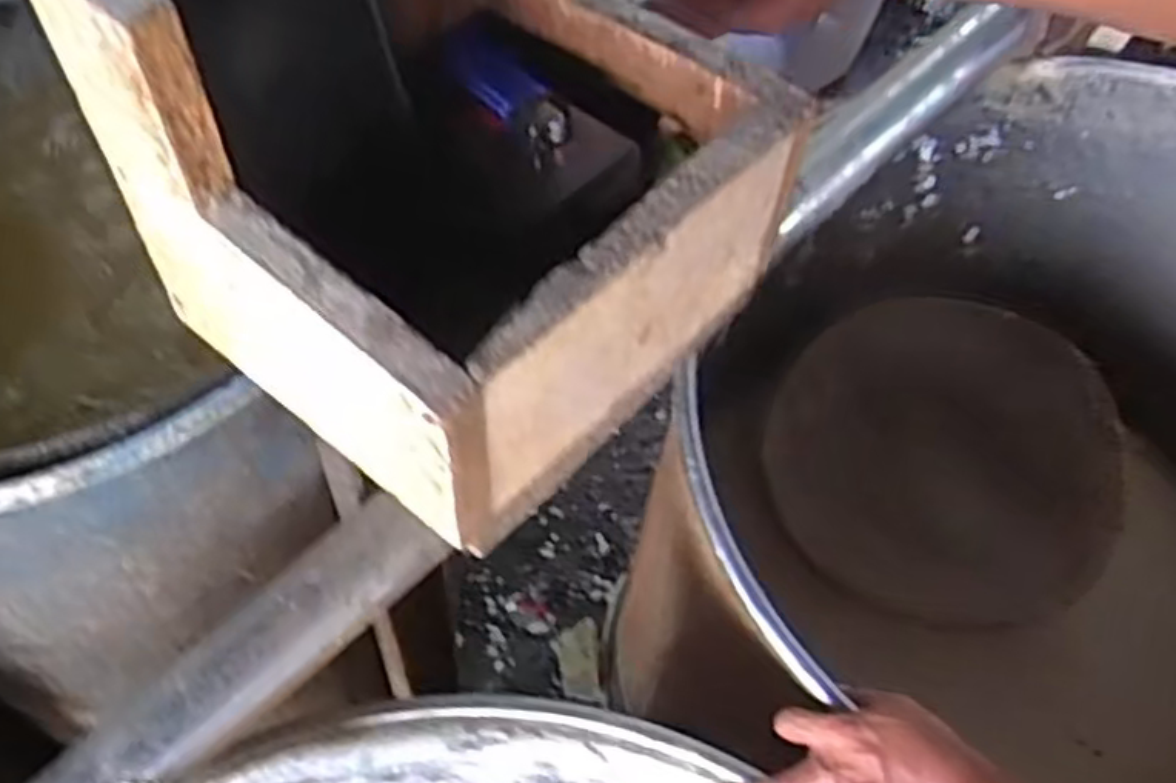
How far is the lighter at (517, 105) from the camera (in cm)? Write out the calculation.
Opposite edges: (453, 40), (563, 147)
Physical size: about 6.5 cm
Size in pixels = sqrt((563 - 453)^2 + (147 - 40)^2) = 153 px
Focal length: about 1000 px
Depth = focal length * physical size / size in pixels = 1000 * 6.5 / 153 = 42.5 cm
